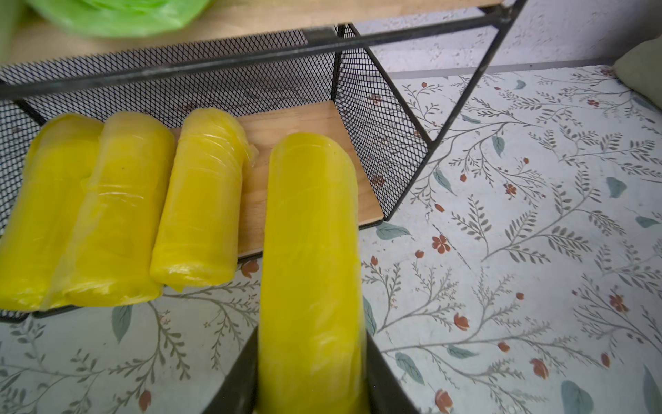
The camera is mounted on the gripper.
Prompt: How far off is the spot at pixel [394, 220] from the spot at pixel [146, 214]? Report lengths in inches.
Response: The distance from the spot at pixel [146, 214] to the spot at pixel [394, 220] is 7.7 inches.

Prompt: What is the distance between the spot at pixel [537, 373] and the spot at pixel [477, 128], measured point to point? Report lengths in inches.
Response: A straight line from the spot at pixel [537, 373] to the spot at pixel [477, 128] would be 9.0 inches long.

Prompt: Let me know how far beyond the spot at pixel [50, 302] the spot at pixel [423, 102] sits along the viewing direction. Report lengths in inches.
Response: Seen from the camera, the spot at pixel [423, 102] lies further off than the spot at pixel [50, 302] by about 6.4 inches.

